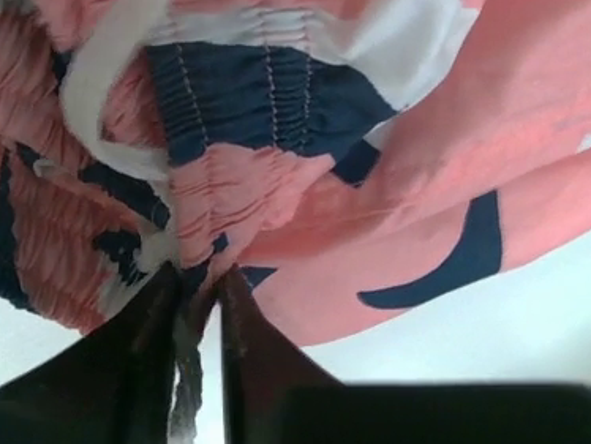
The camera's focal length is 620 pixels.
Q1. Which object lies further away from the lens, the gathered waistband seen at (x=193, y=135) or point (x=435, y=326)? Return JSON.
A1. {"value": "point (x=435, y=326)"}

